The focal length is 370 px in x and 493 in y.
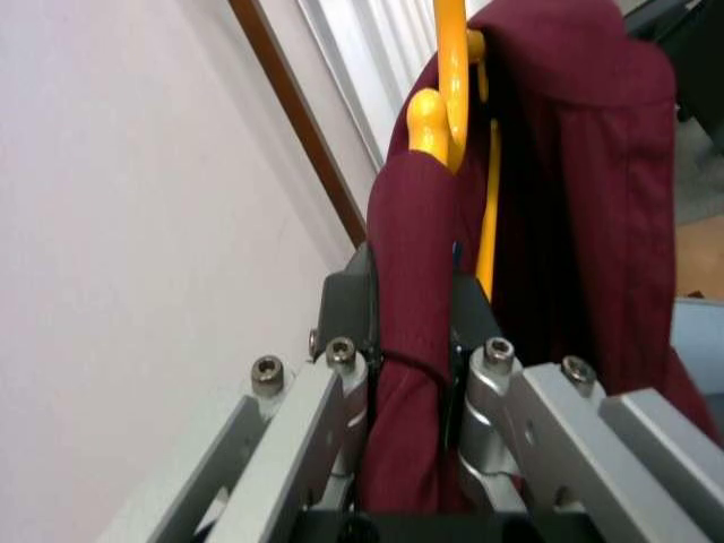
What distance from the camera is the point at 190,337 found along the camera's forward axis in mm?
571

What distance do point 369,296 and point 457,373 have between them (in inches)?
1.24

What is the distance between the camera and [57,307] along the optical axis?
42.2cm

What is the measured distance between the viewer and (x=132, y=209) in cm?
52.8

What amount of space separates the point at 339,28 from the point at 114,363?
2.860 ft

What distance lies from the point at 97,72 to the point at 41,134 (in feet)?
0.389

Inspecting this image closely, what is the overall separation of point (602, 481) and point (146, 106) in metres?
0.686

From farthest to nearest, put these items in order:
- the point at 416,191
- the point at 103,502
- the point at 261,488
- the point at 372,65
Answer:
the point at 372,65 > the point at 103,502 > the point at 416,191 > the point at 261,488

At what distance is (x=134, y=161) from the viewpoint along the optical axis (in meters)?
0.545

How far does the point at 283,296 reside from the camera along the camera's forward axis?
0.792 meters

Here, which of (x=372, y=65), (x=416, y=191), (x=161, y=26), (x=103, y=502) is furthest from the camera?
(x=372, y=65)

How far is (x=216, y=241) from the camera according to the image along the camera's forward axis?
0.656 meters

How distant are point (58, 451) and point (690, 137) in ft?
6.962

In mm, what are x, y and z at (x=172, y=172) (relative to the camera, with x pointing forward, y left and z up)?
(602, 312, 126)

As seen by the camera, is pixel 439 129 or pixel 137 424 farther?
pixel 137 424

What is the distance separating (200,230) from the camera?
2.069 feet

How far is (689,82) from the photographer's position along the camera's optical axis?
3.340 feet

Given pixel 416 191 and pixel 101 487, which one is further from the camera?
pixel 101 487

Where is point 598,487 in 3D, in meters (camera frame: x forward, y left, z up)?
(0.061, -0.040, -0.027)

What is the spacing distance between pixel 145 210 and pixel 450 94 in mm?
547

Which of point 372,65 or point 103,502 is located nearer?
point 103,502

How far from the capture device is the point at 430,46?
1008 mm

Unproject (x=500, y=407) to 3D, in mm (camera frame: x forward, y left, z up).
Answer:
(93, -36, -26)
